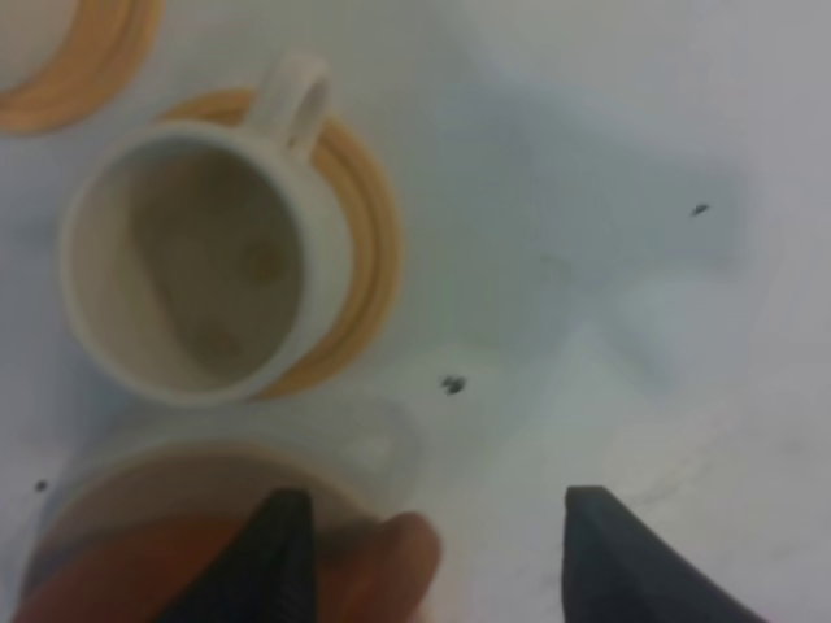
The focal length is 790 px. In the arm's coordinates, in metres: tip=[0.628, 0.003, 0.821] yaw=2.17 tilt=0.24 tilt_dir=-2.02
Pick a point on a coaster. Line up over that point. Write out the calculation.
Coaster: pixel (370, 252)
Going straight down, the gripper lands at: (474, 365)
Gap right in the image ~ -0.026 m
Gap up in the image ~ 0.031 m
Image right, in the arm's axes = (cos(yaw), sin(yaw)) = (cos(2.17), sin(2.17)) = (-0.564, 0.826)
Image up, in the arm's axes = (-sin(yaw), cos(yaw)) = (-0.826, -0.564)
Move = gap right * image right + gap up * image up = -0.026 * (-0.564, 0.826) + 0.031 * (-0.826, -0.564) = (-0.011, -0.039) m
New position = tip + move = (0.628, 0.003) + (-0.011, -0.039) = (0.617, -0.036) m
Distance to move = sqrt((-0.011)**2 + (-0.039)**2) = 0.041 m
Already lined up (within 0.02 m)? 0.041 >= 0.02, so no
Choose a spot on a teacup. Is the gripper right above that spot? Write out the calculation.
Teacup: pixel (195, 279)
Going straight down, the gripper lands at: (474, 365)
Gap right in the image ~ -0.071 m
Gap up in the image ~ 0.024 m
Image right, in the arm's axes = (cos(yaw), sin(yaw)) = (cos(2.17), sin(2.17)) = (-0.564, 0.826)
Image up, in the arm's axes = (-sin(yaw), cos(yaw)) = (-0.826, -0.564)
Move = gap right * image right + gap up * image up = -0.071 * (-0.564, 0.826) + 0.024 * (-0.826, -0.564) = (0.020, -0.072) m
New position = tip + move = (0.628, 0.003) + (0.020, -0.072) = (0.648, -0.069) m
Distance to move = sqrt(0.020**2 + (-0.072)**2) = 0.075 m
Lined up (within 0.02 m)? 0.075 >= 0.02, so no
